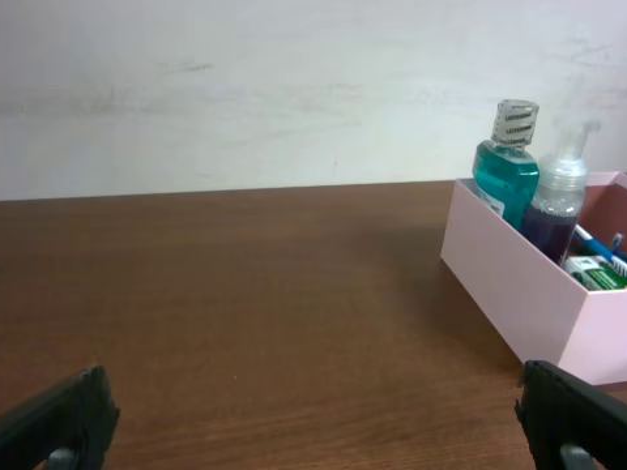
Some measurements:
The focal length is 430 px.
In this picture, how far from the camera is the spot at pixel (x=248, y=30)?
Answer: 53.0 cm
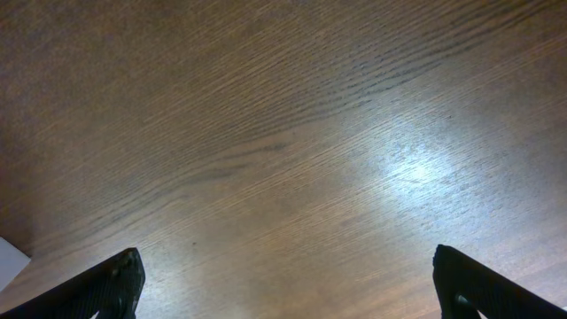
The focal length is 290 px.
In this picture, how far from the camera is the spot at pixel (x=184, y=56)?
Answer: 20.4 cm
